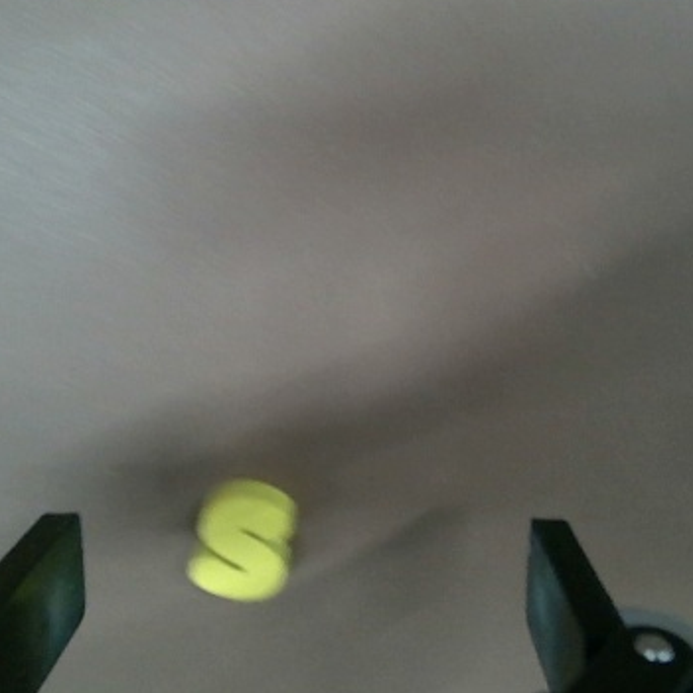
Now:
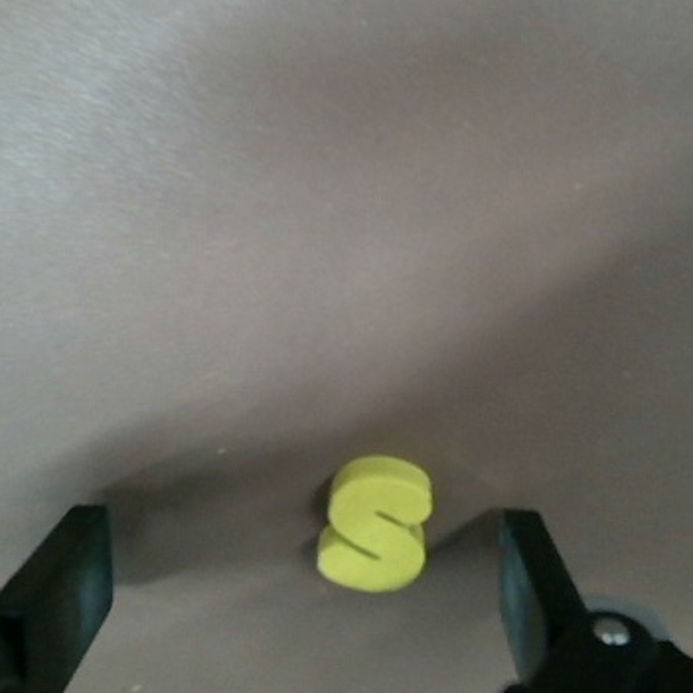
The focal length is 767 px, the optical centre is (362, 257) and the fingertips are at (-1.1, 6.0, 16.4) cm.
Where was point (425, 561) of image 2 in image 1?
[290, 574]
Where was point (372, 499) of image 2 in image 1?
[239, 518]
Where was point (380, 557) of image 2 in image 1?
[246, 570]
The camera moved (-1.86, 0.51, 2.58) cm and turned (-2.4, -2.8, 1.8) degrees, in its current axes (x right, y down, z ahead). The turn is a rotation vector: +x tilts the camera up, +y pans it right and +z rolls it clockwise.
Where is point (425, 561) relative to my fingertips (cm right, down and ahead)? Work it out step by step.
In image 1: (290, 574)
Lens distortion: small
Without the rotation = (290, 574) rotated by (2.4, 2.8, -1.8) degrees = (338, 538)
Shift in x = 338 - 425 = -87 px
Pixels from centre = 338 - 362 = -24 px
Depth = (focal length * move right - pixels from centre * move ahead) / shift = (767 * (-1.86) - (-24) * 2.58) / (-87) = (-1426.62 - (-61.92)) / (-87) = -1364.7 / (-87) = 15.7 cm
Right of the camera = (x - centre x) * depth / focal length = (425 - 362) * 15.7 / 767 = 1.3 cm
Down from the camera = (y - centre y) * depth / focal length = (561 - 257) * 15.7 / 767 = 6.2 cm
From the fingertips = (right, down, depth) - fingertips = (1.3, 6.2, 15.7) - (-1.1, 6.0, 16.4) = (2.4, 0.2, -0.7) cm
Between the fingers? maybe
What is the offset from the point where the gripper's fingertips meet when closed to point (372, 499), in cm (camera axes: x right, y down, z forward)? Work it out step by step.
In image 1: (239, 518)
Lens distortion: small
Without the rotation = (239, 518) rotated by (2.4, 2.8, -1.8) degrees = (286, 484)
Shift in x = 286 - 372 = -86 px
Pixels from centre = 286 - 362 = -76 px
Depth = (focal length * move right - pixels from centre * move ahead) / shift = (767 * (-1.86) - (-76) * 2.58) / (-86) = (-1426.62 - (-196.08)) / (-86) = -1230.54 / (-86) = 14.3 cm
Right of the camera = (x - centre x) * depth / focal length = (372 - 362) * 14.3 / 767 = 0.2 cm
Down from the camera = (y - centre y) * depth / focal length = (499 - 257) * 14.3 / 767 = 4.5 cm
From the fingertips = (right, down, depth) - fingertips = (0.2, 4.5, 14.3) - (-1.1, 6.0, 16.4) = (1.3, -1.5, -2.1) cm
Between the fingers? maybe
